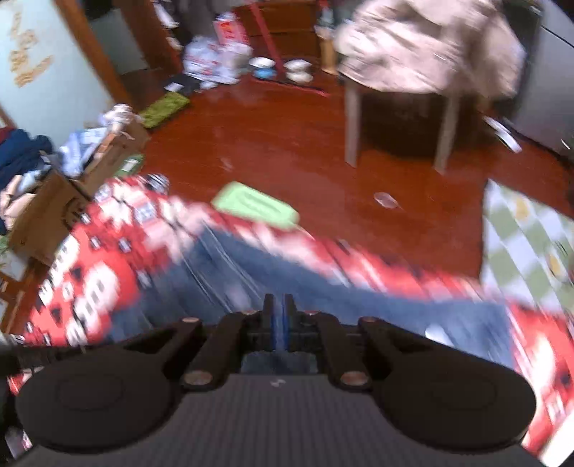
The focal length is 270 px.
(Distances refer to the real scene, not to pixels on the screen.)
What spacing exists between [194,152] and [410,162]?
0.971m

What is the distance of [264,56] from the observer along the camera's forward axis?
1384mm

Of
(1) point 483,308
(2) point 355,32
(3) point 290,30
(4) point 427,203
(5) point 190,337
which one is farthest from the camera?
(3) point 290,30

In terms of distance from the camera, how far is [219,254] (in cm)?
26.6

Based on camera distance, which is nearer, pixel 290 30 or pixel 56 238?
pixel 56 238

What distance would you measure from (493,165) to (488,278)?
53.1cm

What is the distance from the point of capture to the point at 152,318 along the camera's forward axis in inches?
9.70

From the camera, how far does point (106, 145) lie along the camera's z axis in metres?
1.134

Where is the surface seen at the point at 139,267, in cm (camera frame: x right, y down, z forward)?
(-17.1, 3.8, 29.7)

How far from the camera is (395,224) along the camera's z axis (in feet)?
2.630

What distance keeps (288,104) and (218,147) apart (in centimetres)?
42.7

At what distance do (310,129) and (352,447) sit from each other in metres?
1.205

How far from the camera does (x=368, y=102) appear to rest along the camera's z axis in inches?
44.64

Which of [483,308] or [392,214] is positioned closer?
[483,308]

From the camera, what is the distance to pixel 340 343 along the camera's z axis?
7.5cm

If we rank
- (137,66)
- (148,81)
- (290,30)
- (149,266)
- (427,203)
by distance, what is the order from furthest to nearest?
(137,66) > (148,81) > (290,30) > (427,203) > (149,266)

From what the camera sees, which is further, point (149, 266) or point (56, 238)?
point (56, 238)

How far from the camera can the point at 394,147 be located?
37.68 inches

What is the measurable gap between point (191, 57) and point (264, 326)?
6.748ft

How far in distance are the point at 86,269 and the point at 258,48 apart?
1602 mm

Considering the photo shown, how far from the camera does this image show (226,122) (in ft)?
4.245

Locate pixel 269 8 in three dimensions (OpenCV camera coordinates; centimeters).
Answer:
(-4.7, -124.6, 106.7)

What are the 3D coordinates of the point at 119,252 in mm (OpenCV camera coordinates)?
(-215, 22, 317)
